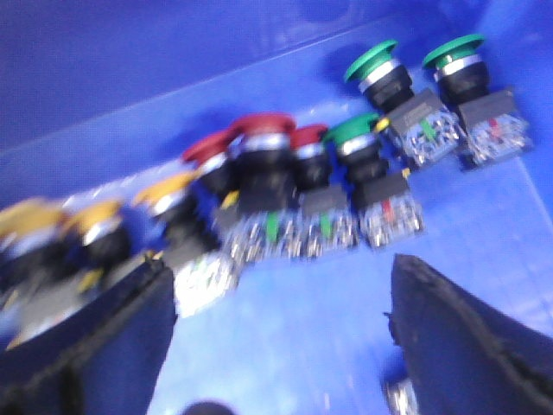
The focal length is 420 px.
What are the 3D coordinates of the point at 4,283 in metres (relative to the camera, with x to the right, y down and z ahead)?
(-0.137, 0.048, 0.215)

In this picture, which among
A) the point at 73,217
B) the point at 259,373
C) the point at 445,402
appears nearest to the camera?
the point at 445,402

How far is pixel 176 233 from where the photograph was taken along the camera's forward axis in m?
0.24

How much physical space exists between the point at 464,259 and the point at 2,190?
29.5 cm

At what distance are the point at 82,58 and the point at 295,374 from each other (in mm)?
215

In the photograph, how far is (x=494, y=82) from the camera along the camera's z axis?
27.2 cm

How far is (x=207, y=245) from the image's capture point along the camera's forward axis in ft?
0.81

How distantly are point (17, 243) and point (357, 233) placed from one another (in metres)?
0.18

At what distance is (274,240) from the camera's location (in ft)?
0.71

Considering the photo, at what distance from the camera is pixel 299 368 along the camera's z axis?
261 mm

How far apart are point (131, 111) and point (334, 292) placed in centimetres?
17.7

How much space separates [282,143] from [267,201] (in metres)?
0.03

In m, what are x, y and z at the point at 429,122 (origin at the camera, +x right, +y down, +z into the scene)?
(0.090, -0.039, 0.252)

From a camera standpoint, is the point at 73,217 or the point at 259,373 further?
the point at 259,373

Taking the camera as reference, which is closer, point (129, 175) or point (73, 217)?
point (73, 217)

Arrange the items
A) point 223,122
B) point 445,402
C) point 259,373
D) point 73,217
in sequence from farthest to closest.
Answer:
point 223,122, point 259,373, point 73,217, point 445,402

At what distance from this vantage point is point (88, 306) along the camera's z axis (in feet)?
0.28

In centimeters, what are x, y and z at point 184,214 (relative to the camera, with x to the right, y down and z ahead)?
(-5.4, 1.5, 24.5)

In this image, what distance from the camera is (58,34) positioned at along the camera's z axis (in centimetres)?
19.1

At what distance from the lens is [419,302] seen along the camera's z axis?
9.9cm

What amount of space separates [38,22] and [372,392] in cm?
26.1

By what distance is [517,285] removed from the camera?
10.41 inches

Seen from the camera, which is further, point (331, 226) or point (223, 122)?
point (223, 122)
